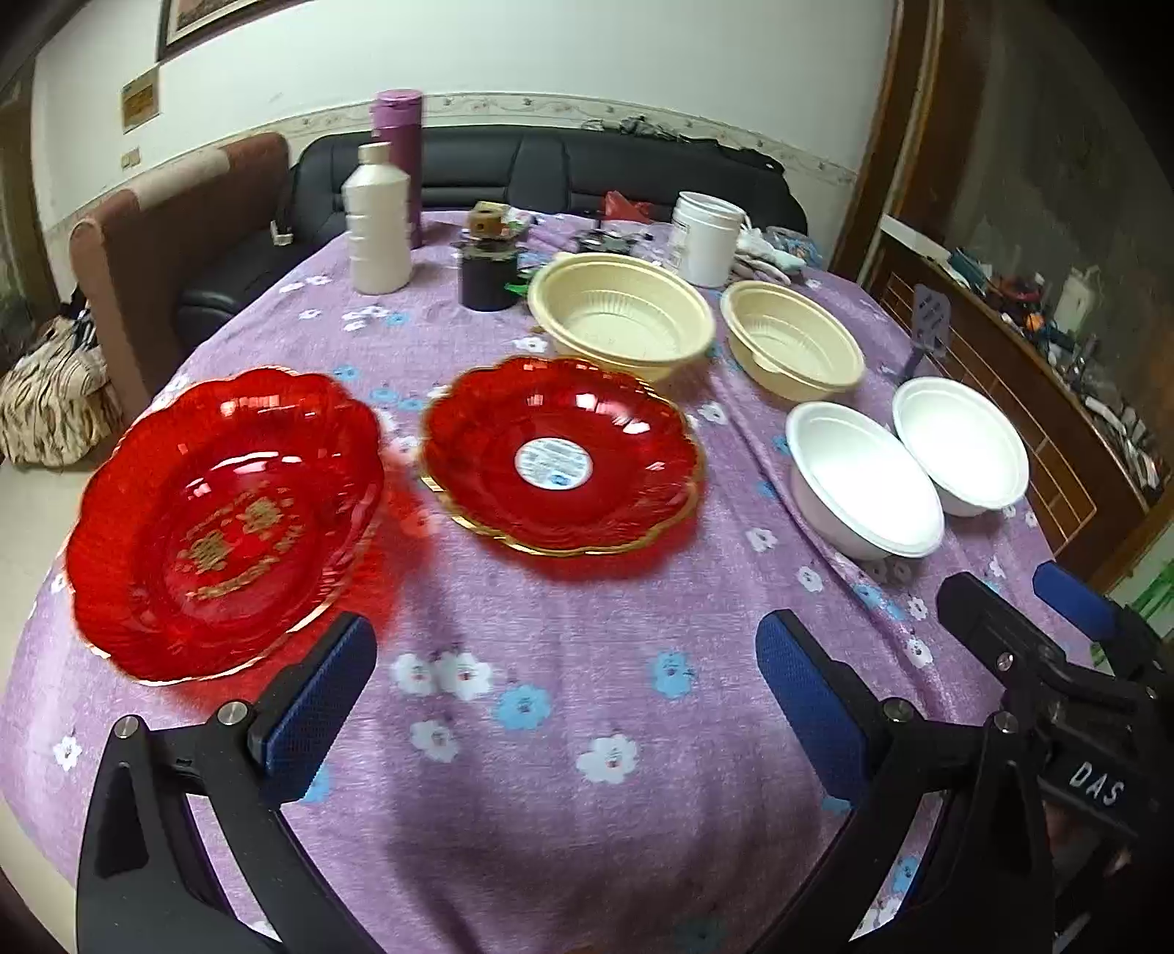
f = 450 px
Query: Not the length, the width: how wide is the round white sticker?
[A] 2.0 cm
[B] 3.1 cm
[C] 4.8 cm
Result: C
